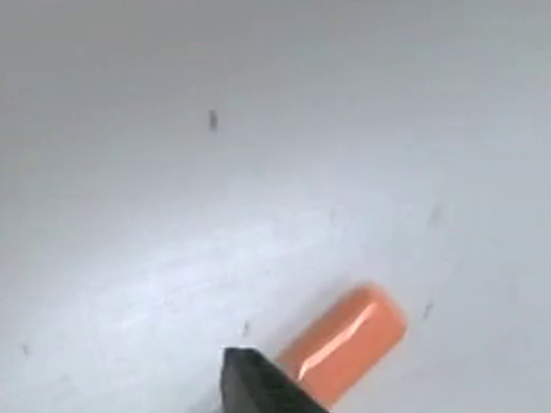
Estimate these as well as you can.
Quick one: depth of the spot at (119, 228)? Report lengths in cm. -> 28.3
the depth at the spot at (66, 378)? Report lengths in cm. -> 26.3
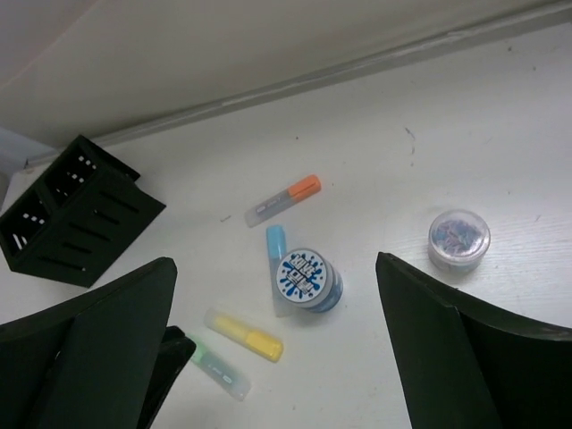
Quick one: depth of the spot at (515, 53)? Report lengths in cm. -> 47.5
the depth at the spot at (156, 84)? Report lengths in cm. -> 62.1
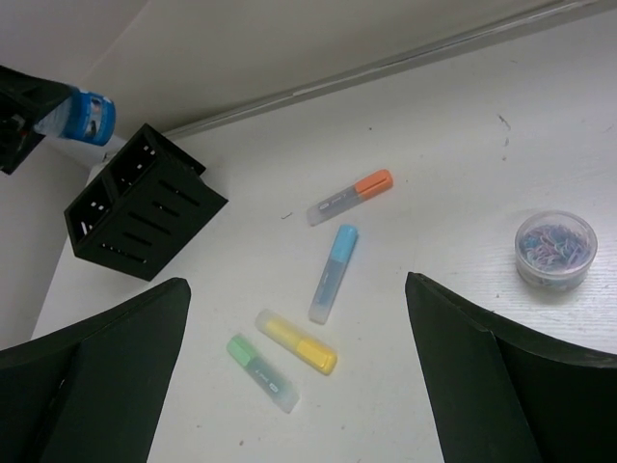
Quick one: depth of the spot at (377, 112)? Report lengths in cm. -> 52.8
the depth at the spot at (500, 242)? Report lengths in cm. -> 38.5
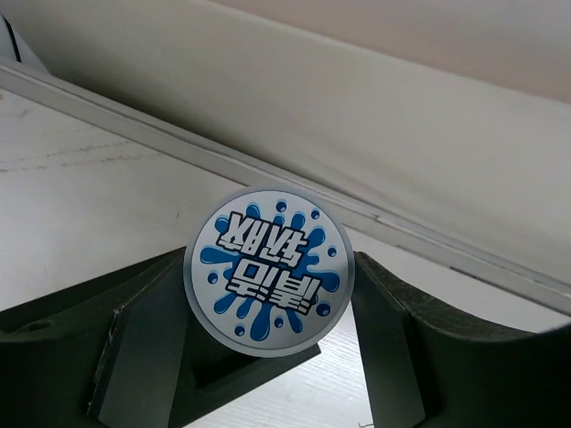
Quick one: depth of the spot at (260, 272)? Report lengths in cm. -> 13.4
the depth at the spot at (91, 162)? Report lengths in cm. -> 38.5
